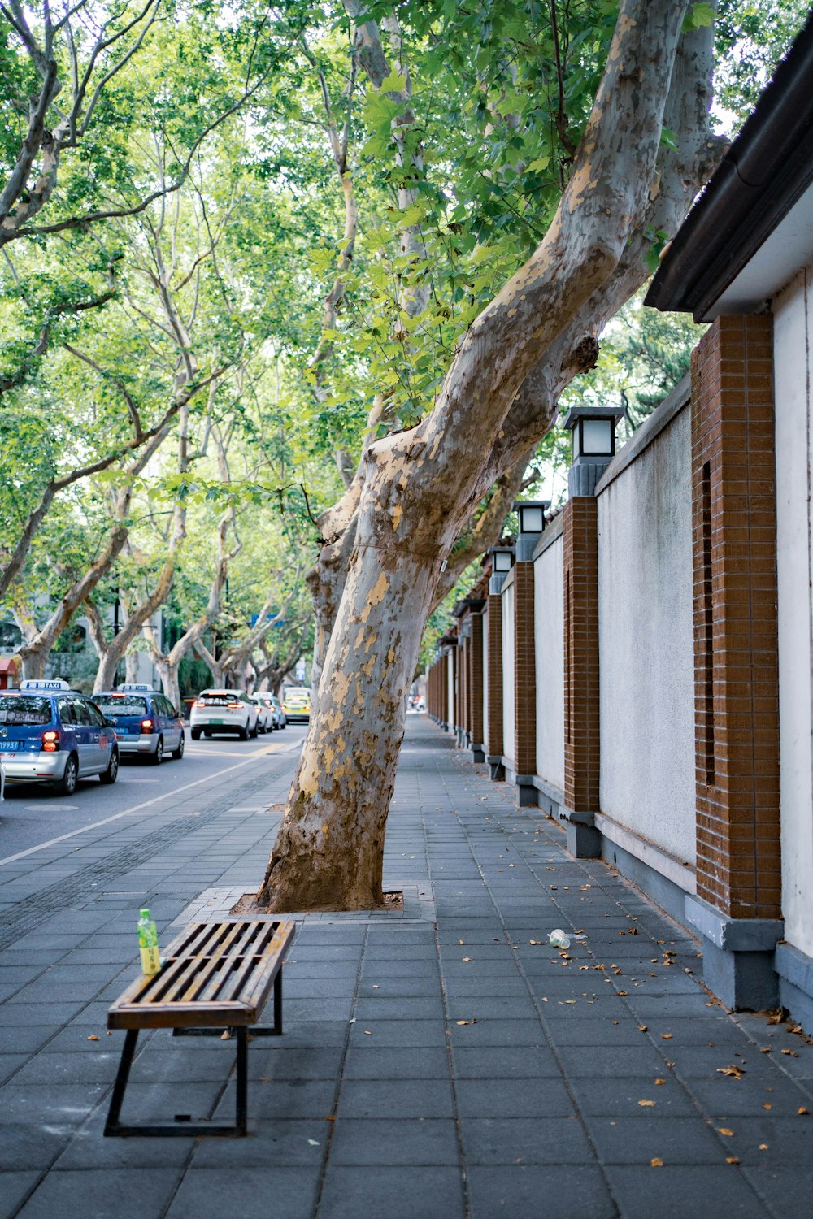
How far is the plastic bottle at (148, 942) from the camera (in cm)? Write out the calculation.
Edge pixels: (144, 908), (151, 975)
Physical size ~ 25.3 cm
Size in pixels = sqrt((151 - 144)**2 + (975 - 908)**2) = 67 px
Focal length ~ 1090 px
Depth = focal length * physical size / size in pixels = 1090 * 25.3 / 67 = 411.6 cm
